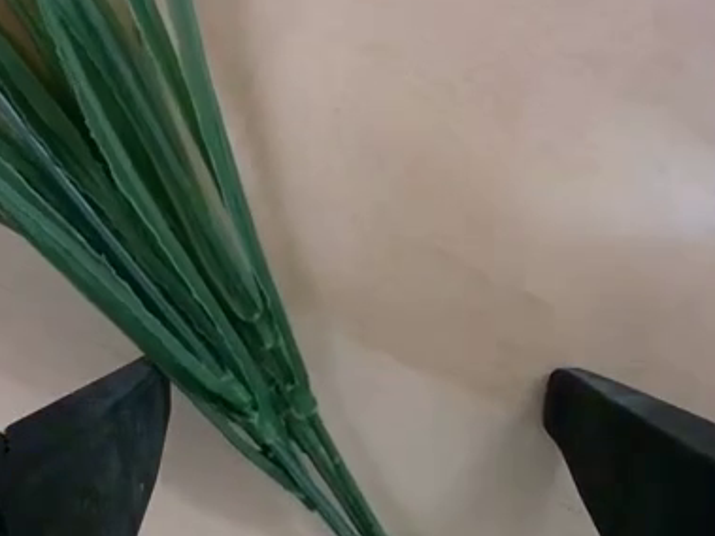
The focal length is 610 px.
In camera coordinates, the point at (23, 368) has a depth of 10.9 cm.
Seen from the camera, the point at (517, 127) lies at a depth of 9.3 cm.
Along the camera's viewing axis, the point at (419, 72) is 9.4 cm out.
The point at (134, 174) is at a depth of 9.9 cm.
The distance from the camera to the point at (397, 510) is 10.4 cm.
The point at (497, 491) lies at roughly 10.2 cm from the camera.
